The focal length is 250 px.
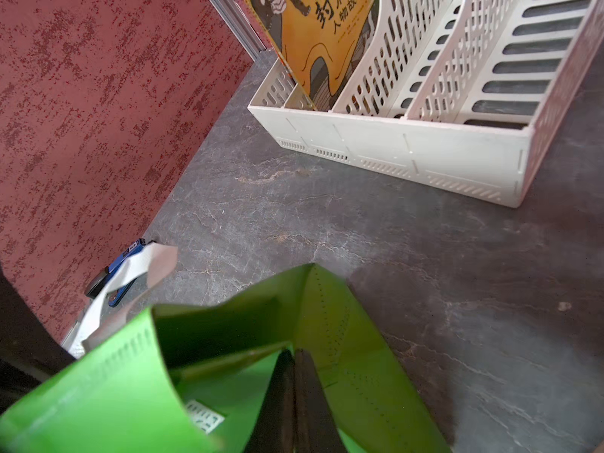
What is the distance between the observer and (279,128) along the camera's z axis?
0.366 m

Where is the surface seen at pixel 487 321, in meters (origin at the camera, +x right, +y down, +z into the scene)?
(0.144, 0.068, 0.206)

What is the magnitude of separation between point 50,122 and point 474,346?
726 mm

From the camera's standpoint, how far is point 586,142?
0.217m

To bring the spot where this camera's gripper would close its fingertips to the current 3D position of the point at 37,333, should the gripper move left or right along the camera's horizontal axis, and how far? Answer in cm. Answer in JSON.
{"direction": "left", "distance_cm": 9.8}

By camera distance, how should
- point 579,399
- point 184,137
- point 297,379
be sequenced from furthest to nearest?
point 184,137 → point 579,399 → point 297,379

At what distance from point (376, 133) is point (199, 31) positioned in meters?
0.582

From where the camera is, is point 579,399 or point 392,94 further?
point 392,94

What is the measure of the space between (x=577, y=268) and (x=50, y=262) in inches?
32.67

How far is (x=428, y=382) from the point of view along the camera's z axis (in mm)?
210

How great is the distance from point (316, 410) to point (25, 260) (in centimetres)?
73.2

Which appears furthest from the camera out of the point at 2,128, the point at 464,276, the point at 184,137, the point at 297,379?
the point at 184,137

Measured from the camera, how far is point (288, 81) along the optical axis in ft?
1.299

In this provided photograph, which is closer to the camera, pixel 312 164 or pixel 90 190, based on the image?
pixel 312 164

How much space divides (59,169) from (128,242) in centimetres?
20.7

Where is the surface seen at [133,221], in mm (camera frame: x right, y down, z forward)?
(-426, -13, 623)

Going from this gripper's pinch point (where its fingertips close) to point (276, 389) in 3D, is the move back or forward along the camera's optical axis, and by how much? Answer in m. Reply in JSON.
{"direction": "back", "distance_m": 0.021}

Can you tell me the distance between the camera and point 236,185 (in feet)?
1.522

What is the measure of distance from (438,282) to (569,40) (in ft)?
0.822

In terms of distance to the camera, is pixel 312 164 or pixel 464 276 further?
pixel 312 164

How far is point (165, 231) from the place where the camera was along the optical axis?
543 millimetres

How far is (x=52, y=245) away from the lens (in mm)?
529

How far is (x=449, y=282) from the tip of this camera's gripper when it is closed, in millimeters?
187

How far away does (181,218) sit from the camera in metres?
0.527

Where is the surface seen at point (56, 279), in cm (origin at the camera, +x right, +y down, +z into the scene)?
(-56.1, 11.3, 55.5)

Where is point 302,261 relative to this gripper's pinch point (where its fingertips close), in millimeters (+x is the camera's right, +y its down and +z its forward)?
(4, -8, 222)

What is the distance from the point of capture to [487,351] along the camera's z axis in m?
0.199
